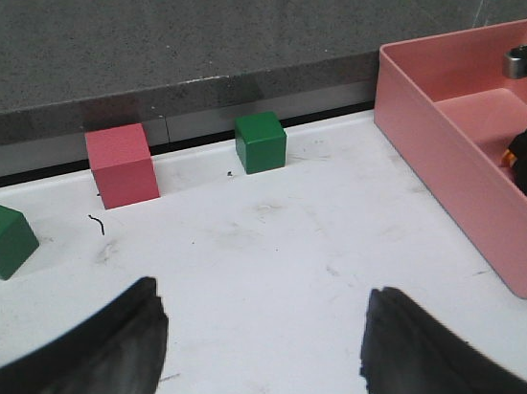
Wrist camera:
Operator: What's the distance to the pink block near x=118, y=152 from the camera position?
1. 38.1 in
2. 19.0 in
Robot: 2
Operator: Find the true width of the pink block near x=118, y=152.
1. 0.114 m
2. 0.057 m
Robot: 2
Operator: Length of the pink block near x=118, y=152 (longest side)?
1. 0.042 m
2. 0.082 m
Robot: 2
